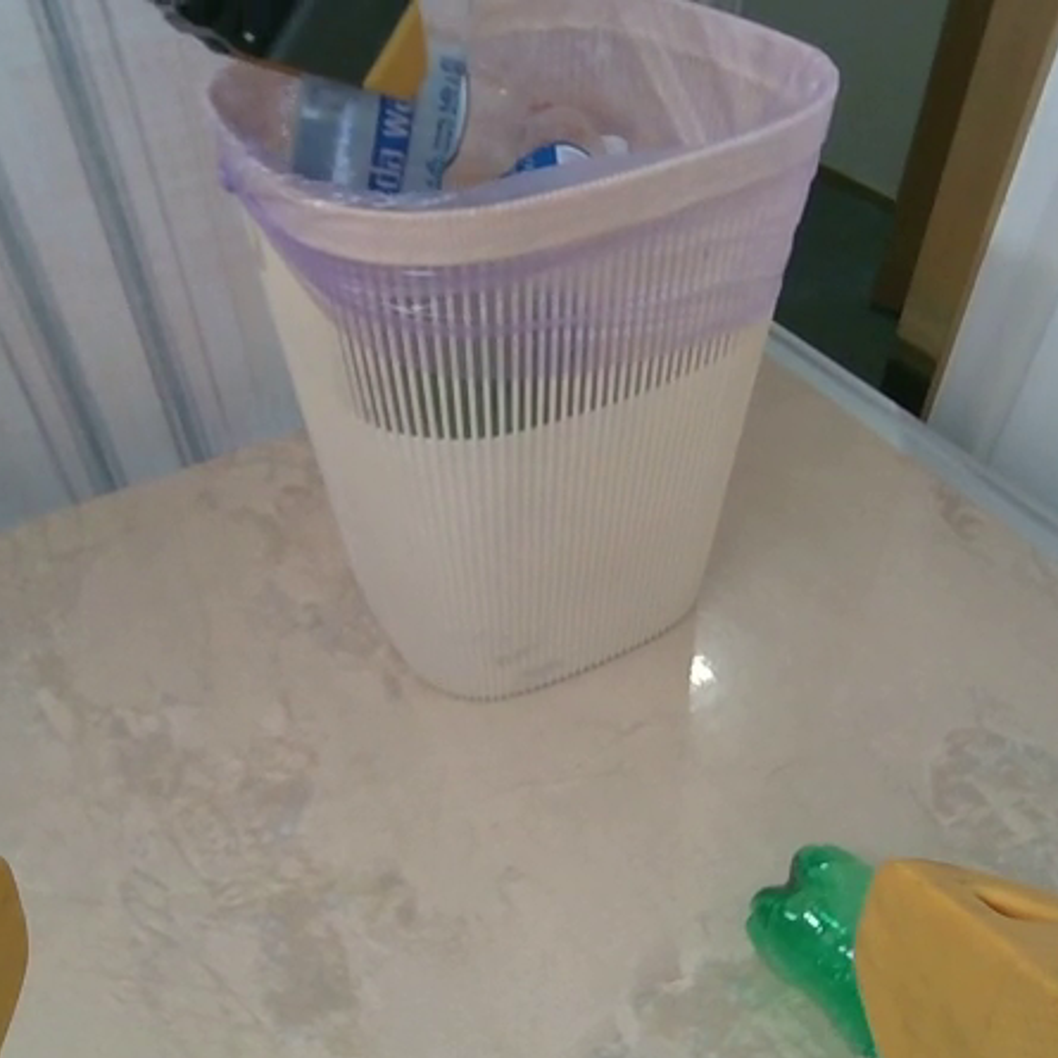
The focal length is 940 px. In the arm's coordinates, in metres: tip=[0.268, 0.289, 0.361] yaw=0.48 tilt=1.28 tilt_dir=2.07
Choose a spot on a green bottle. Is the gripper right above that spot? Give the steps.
Green bottle: pixel (804, 921)
Going straight down, the gripper lands: below the picture
Offset right in the picture ≈ 0.134 m
Offset up in the picture ≈ 0.136 m
Picture right, in the arm's axes = (cos(yaw), sin(yaw)) = (cos(0.48), sin(0.48)) = (0.887, 0.462)
Picture up, in the arm's axes = (-sin(yaw), cos(yaw)) = (-0.462, 0.887)
Move = offset right × picture right + offset up × picture up = 0.134 × (0.887, 0.462) + 0.136 × (-0.462, 0.887) = (0.056, 0.183) m
Goal = tip + move = (0.268, 0.289) + (0.056, 0.183) = (0.324, 0.472) m
Distance to move = √(0.056² + 0.183²) = 0.191 m
Lined up (within 0.02 m)? 0.191 ≥ 0.02, so no
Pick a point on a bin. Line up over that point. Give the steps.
Bin: pixel (524, 357)
Going straight down, the gripper lands: below the picture
Offset right in the picture ≈ 0.026 m
Offset up in the picture ≈ 0.276 m
Picture right, in the arm's axes = (cos(yaw), sin(yaw)) = (cos(0.48), sin(0.48)) = (0.887, 0.462)
Picture up, in the arm's axes = (-sin(yaw), cos(yaw)) = (-0.462, 0.887)
Move = offset right × picture right + offset up × picture up = 0.026 × (0.887, 0.462) + 0.276 × (-0.462, 0.887) = (-0.104, 0.257) m
Goal = tip + move = (0.268, 0.289) + (-0.104, 0.257) = (0.164, 0.546) m
Distance to move = √((-0.104)² + 0.257²) = 0.277 m
Lined up before the move (within 0.02 m)? 0.277 ≥ 0.02, so no
